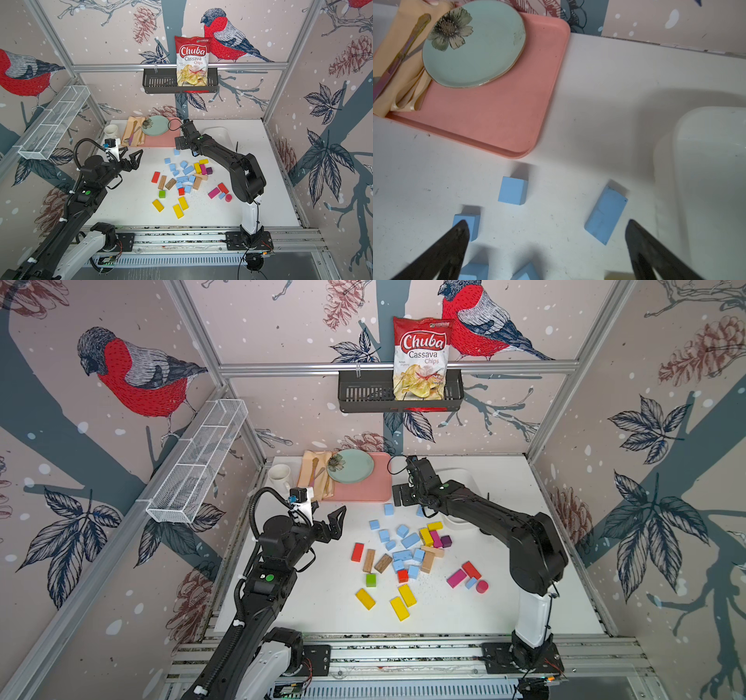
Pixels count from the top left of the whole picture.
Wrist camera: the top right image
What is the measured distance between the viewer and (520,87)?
27.3cm

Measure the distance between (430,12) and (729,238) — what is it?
2.066 ft

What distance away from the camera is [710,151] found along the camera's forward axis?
0.789 feet

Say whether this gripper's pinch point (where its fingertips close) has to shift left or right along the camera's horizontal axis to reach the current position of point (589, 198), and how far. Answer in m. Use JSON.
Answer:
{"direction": "right", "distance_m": 0.047}

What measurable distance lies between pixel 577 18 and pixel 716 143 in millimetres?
306

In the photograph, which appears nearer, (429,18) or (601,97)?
(601,97)

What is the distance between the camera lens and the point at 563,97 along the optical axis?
26.9 centimetres

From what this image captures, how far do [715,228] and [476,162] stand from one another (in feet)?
1.096

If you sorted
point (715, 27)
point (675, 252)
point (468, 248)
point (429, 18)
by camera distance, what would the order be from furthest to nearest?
point (429, 18) > point (715, 27) > point (468, 248) > point (675, 252)

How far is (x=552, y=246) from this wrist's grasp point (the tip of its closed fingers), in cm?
13.7

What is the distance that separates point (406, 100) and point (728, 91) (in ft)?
1.761

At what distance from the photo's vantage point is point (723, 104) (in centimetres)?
26.2

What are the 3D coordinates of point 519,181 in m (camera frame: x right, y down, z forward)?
(-0.052, 0.050, 0.202)

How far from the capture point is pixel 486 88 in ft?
0.897

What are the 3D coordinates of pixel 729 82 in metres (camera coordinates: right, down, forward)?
(0.271, -0.086, 0.273)

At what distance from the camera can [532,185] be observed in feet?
0.751

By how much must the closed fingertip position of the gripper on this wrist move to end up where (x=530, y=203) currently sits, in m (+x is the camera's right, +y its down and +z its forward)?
(-0.034, 0.034, 0.127)

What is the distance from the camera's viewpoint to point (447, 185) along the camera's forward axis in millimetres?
229

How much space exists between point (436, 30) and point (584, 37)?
293 mm

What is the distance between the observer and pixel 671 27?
11.76 inches

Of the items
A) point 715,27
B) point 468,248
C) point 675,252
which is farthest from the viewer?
point 715,27

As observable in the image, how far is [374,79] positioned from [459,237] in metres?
0.384

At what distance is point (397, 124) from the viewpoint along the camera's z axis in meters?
0.258

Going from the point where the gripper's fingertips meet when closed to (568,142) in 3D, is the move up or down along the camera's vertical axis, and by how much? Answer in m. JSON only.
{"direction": "up", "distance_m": 0.046}

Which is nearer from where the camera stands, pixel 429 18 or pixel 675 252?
pixel 675 252

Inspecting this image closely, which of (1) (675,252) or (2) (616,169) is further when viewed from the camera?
(2) (616,169)

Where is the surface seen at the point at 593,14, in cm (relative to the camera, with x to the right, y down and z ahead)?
(6.3, -22.4, 30.3)
